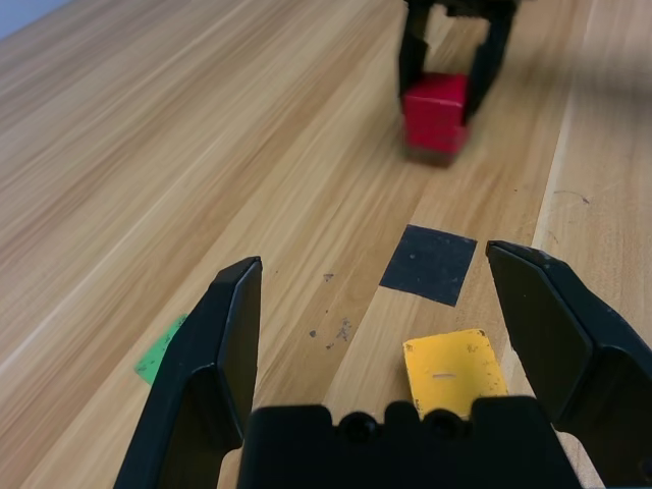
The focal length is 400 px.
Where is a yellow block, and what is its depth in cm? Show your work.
Position in the image: (450, 370)
Opposite edges: (409, 384), (500, 368)
Apparent span = sqrt((500 - 409)**2 + (384 - 368)**2) = 92 px
Physical span ~ 4.1 cm
Depth = focal length * physical span / apparent span = 400 * 4.1 / 92 = 17.8 cm
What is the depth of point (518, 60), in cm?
38.4
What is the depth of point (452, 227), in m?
0.282
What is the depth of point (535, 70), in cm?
36.9
